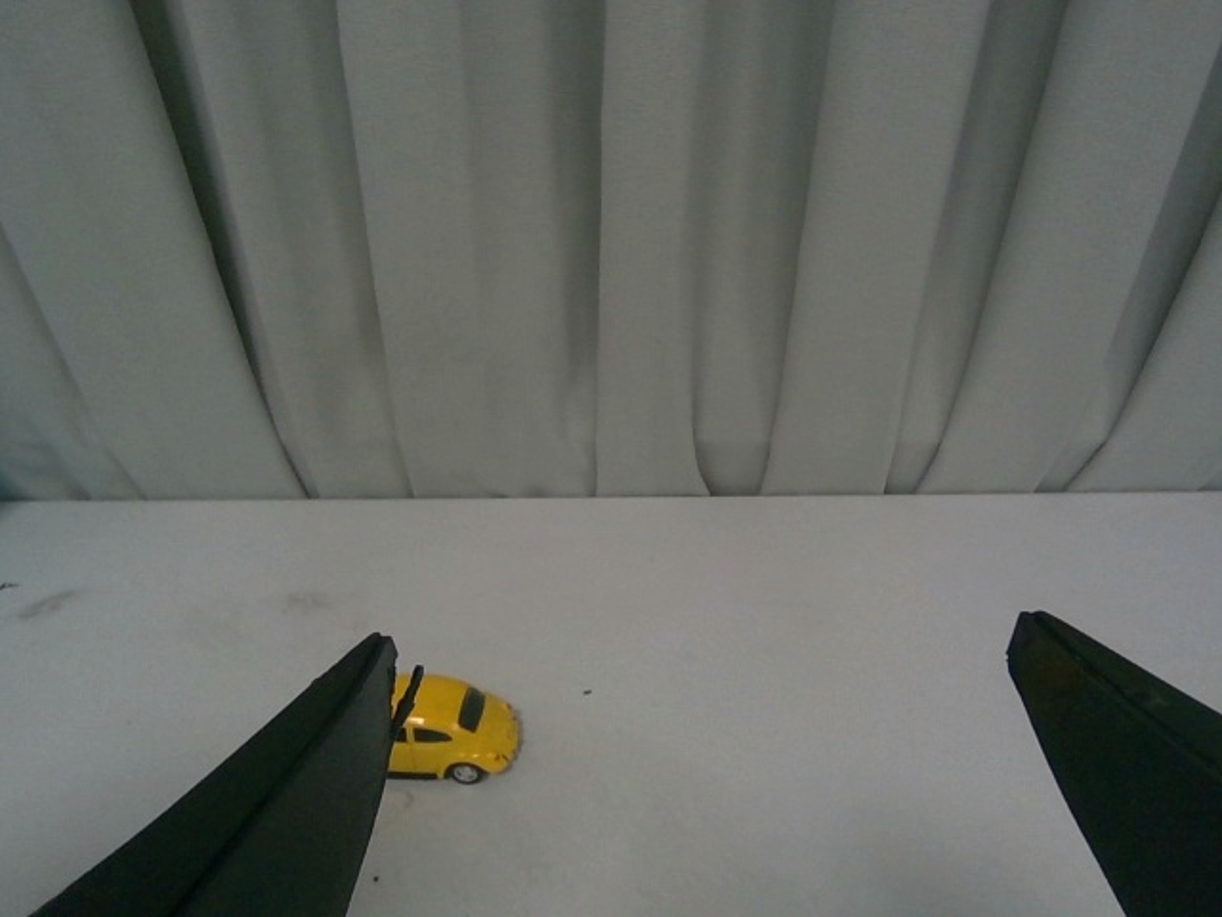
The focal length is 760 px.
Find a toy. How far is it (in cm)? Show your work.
Pixel: (461, 730)
Endpoints: (449, 778), (459, 681)
Size in the image = sqrt((459 - 449)**2 + (778 - 681)**2) = 98 px
True size ~ 4.7 cm
Distance from the camera = focal length * true size / size in the image = 760 * 4.7 / 98 = 36.4 cm
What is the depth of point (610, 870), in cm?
33.9
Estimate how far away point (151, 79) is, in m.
0.42
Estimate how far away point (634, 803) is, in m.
0.37
